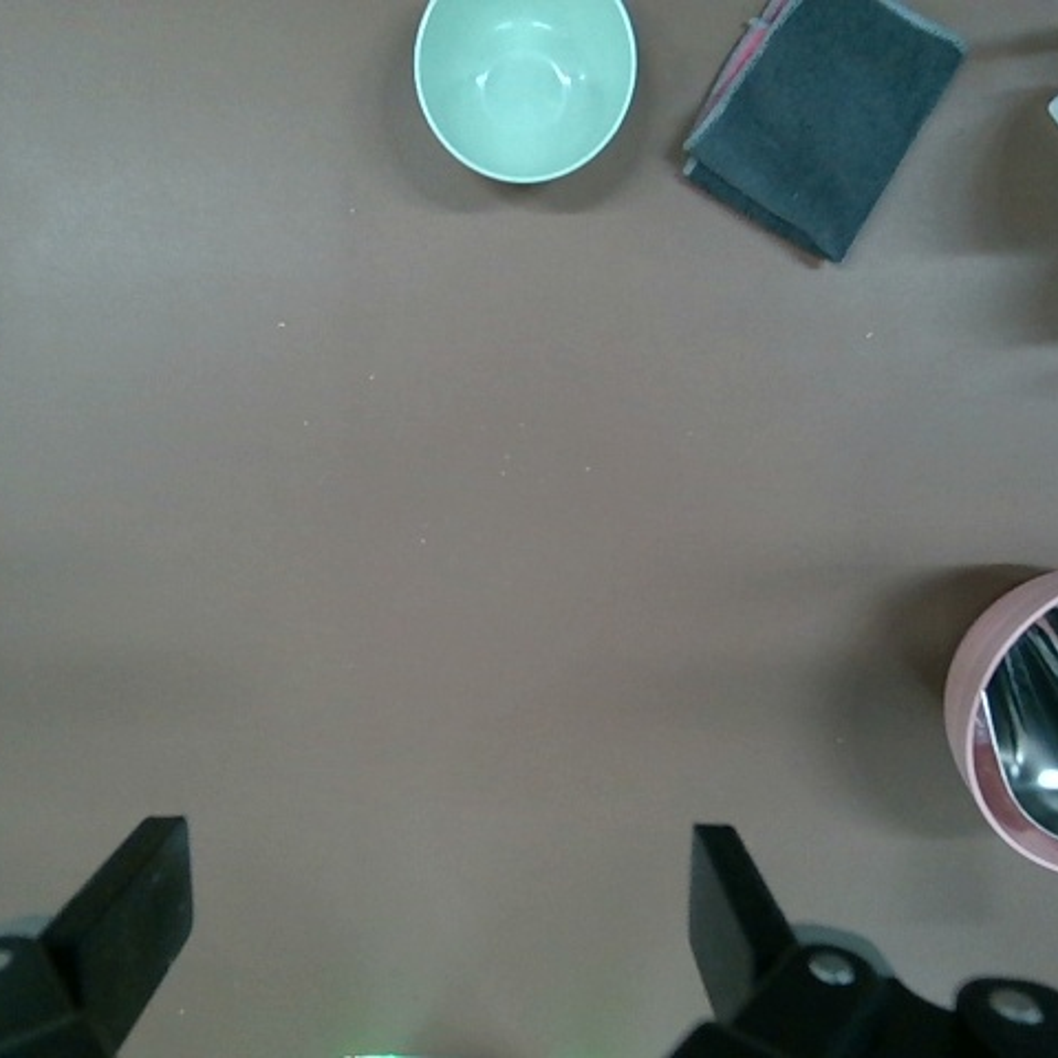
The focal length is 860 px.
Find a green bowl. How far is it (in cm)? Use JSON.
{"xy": [525, 82], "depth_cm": 50.2}
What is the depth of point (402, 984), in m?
0.64
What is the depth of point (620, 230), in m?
0.53
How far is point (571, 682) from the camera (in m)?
0.59
